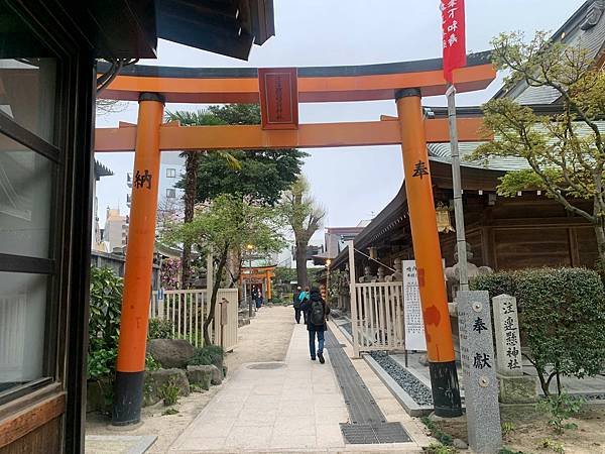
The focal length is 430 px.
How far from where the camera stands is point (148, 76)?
609 cm

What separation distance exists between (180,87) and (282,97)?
1.51m

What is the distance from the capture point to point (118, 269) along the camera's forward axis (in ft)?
37.7

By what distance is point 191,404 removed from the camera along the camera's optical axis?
6516 millimetres

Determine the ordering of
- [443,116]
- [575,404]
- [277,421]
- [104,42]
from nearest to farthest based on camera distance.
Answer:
[104,42] < [575,404] < [277,421] < [443,116]

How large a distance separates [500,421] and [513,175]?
10.6ft

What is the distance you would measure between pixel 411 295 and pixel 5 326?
7.68 m

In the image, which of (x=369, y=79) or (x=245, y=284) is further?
(x=245, y=284)

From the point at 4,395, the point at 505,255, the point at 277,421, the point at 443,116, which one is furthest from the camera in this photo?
the point at 443,116

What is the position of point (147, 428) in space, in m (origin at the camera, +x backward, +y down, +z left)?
(-5.40, 2.51, 1.93)

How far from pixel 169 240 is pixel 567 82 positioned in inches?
325

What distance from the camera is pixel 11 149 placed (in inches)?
80.6

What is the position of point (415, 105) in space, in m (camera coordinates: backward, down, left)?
(-6.00, -1.68, -1.57)

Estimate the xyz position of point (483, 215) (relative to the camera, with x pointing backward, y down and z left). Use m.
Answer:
(-8.33, -0.22, -3.48)

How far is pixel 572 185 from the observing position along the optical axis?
548cm

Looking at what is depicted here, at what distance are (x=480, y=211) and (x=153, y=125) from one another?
6.08 meters

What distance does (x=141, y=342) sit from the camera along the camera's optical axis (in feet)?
18.7

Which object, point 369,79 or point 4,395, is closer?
point 4,395

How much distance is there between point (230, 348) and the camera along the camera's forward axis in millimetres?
11141

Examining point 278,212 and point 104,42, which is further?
point 278,212

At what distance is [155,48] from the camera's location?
2727mm

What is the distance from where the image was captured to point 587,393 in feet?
19.5

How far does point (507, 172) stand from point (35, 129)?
656 cm
